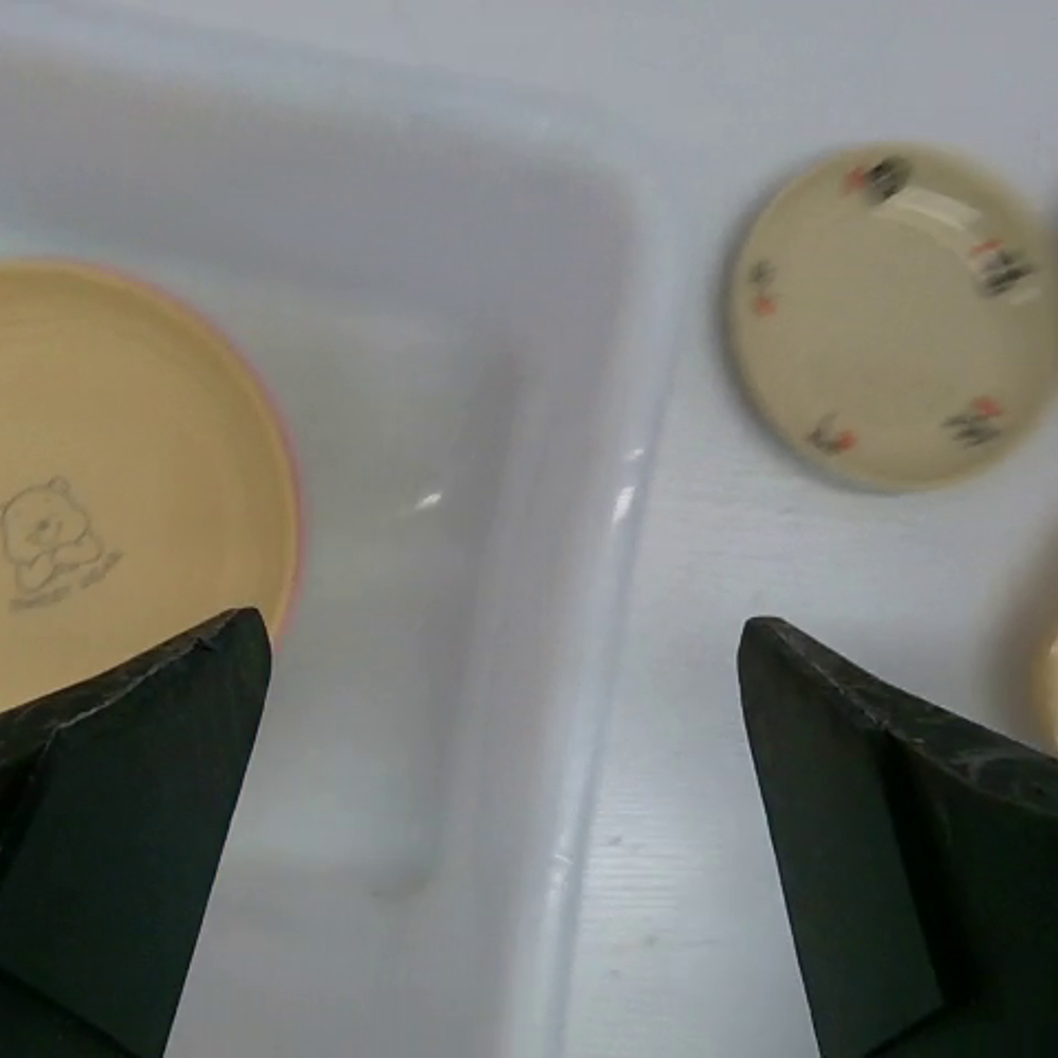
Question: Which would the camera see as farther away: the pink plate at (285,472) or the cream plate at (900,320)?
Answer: the cream plate

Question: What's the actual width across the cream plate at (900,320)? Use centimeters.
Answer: 15.6 centimeters

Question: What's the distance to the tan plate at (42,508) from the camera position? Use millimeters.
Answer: 322 millimeters

